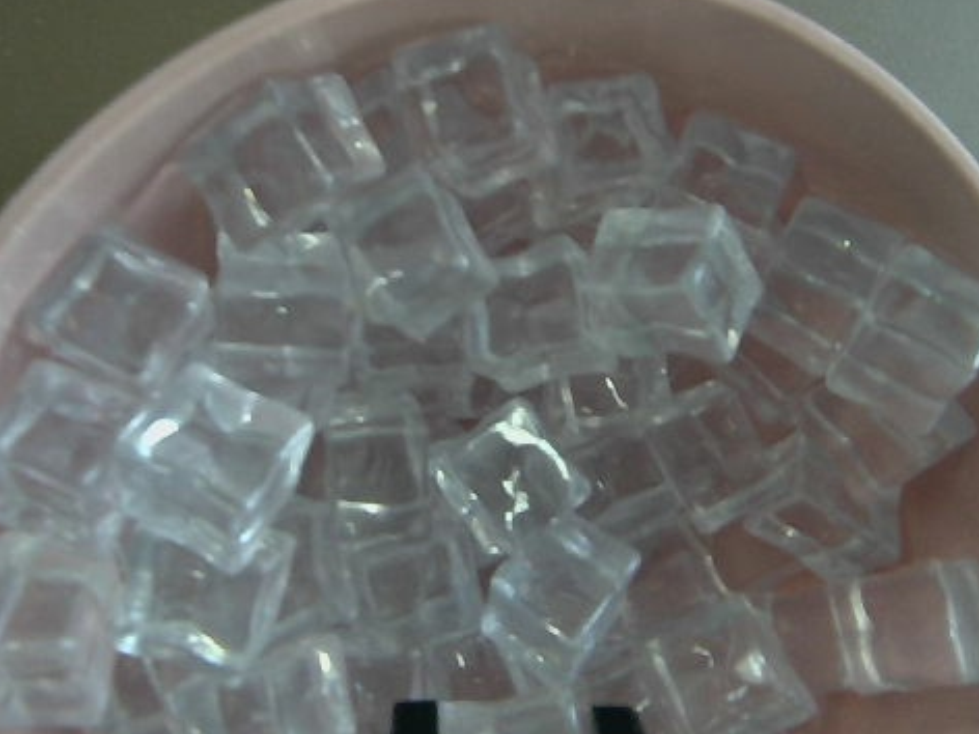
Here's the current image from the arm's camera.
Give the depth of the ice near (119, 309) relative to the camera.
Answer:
15.5 cm.
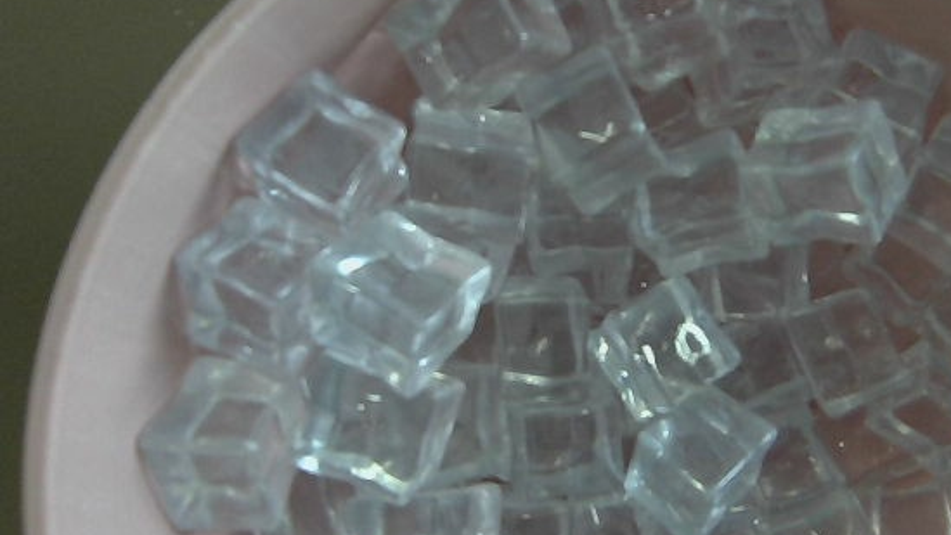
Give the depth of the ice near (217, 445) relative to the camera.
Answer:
13.8 cm.
